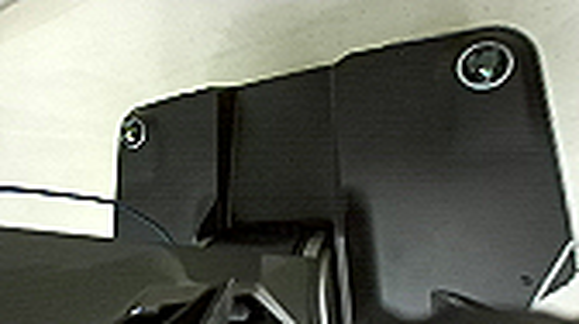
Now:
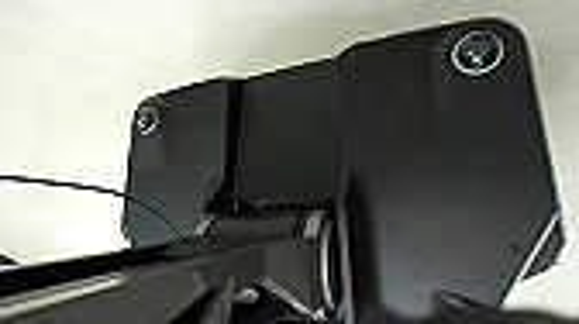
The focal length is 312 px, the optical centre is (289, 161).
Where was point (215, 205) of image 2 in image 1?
[208, 227]
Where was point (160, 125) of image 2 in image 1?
[148, 138]
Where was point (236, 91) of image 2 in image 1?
[226, 102]
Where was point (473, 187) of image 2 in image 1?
[480, 211]
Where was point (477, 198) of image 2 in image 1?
[484, 222]
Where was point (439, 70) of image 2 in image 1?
[443, 84]
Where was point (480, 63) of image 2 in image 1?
[488, 77]
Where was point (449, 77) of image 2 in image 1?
[454, 92]
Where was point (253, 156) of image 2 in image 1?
[247, 171]
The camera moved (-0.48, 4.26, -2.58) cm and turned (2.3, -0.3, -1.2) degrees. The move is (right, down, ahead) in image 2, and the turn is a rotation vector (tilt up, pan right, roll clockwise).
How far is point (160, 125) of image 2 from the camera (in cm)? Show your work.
Same point in image 1: (148, 138)
Lens distortion: small
With the camera's turn undone = (148, 138) rotated by (-2.3, 0.3, 1.2) degrees = (151, 148)
Parallax in y = 148 - 125 = 23 px
Pixels from centre = 148 - 161 = -13 px
Depth = (focal length * move down - pixels from centre * move ahead) / parallax = (312 * 4.26 - (-13) * (-2.58)) / 23 = (1329.12 - 33.54) / 23 = 1295.58 / 23 = 56.3 cm
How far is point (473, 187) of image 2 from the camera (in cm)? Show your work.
Same point in image 1: (480, 211)
Lens distortion: small
With the camera's turn undone = (480, 211) rotated by (-2.3, 0.3, 1.2) degrees = (482, 228)
Parallax in y = 228 - 187 = 41 px
Pixels from centre = 228 - 161 = 67 px
Depth = (focal length * move down - pixels from centre * move ahead) / parallax = (312 * 4.26 - 67 * (-2.58)) / 41 = (1329.12 - (-172.86)) / 41 = 1501.98 / 41 = 36.6 cm
